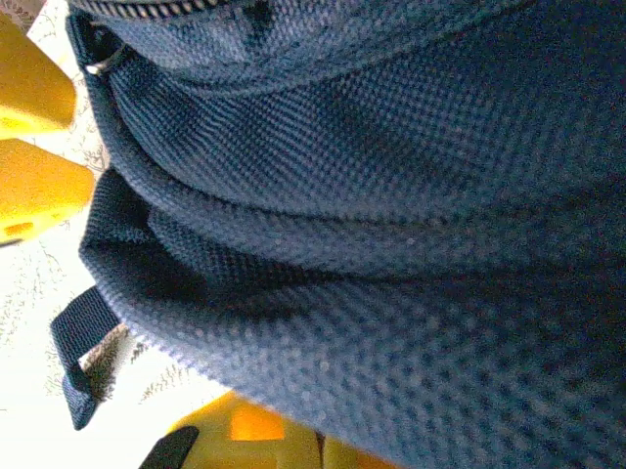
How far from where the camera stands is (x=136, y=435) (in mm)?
145

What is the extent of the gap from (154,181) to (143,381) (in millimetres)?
94

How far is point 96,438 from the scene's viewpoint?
15.6 centimetres

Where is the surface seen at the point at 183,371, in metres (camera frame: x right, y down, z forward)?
(-0.049, 0.051, 0.141)

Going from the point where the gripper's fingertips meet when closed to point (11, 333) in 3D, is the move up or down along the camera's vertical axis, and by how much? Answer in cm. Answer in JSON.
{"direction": "down", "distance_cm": 2.3}

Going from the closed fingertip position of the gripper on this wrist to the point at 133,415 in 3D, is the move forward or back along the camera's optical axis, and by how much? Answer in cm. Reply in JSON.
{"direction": "forward", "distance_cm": 5.5}

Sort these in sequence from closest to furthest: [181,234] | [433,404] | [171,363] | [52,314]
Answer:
[433,404] < [181,234] < [171,363] < [52,314]

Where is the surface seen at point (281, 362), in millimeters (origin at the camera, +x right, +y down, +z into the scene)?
(-6, 21, 63)

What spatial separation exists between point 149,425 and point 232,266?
96 millimetres

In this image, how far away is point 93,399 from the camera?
6.36 inches

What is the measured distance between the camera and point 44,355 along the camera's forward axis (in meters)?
0.20

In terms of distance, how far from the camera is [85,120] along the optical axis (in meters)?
0.25

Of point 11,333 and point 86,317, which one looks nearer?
point 86,317

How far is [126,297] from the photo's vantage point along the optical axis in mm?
84

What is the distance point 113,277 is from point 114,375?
0.309 ft

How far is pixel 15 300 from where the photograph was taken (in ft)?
0.75

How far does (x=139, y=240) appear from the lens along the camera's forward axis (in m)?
0.10

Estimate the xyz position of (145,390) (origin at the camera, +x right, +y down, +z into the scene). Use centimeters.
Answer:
(-6.7, 6.1, 14.9)

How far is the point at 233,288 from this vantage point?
85mm

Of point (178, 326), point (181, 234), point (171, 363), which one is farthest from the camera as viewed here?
point (171, 363)

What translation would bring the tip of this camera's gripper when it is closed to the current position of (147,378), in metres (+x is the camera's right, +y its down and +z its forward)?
(-0.068, 0.022, 0.057)

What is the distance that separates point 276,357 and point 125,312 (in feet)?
0.13

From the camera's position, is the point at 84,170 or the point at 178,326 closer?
the point at 178,326

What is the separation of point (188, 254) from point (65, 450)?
5.47 inches

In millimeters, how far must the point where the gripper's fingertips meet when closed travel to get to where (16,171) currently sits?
139

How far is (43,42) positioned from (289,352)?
421 millimetres

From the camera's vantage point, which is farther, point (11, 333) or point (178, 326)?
point (11, 333)
